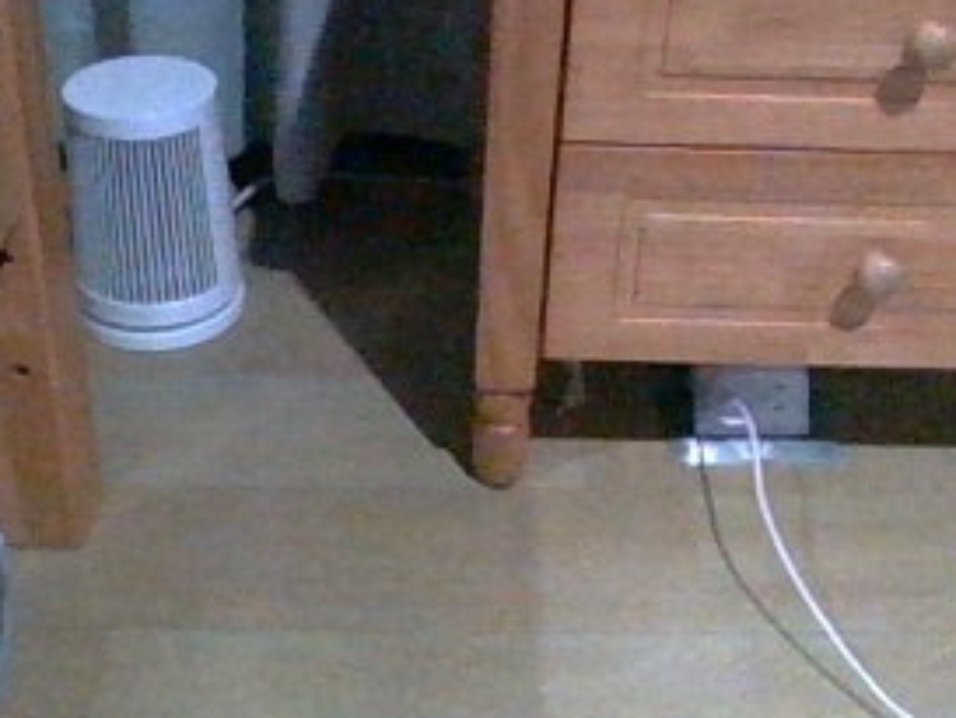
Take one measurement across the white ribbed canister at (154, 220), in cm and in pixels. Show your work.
Real size ≈ 22.5 cm
Edge pixels: (137, 56), (168, 348)
Size in pixels = √((168 - 137)² + (348 - 56)²) = 294 px
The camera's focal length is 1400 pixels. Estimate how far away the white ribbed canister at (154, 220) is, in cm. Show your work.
Depth = focal length × real size / size in pixels = 1400 × 22.5 / 294 = 107.1 cm
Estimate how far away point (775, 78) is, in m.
0.770
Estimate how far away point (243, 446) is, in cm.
96.9
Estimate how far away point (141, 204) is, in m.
1.018
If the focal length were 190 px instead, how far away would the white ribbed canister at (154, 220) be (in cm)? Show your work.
Depth = focal length × real size / size in pixels = 190 × 22.5 / 294 = 14.5 cm
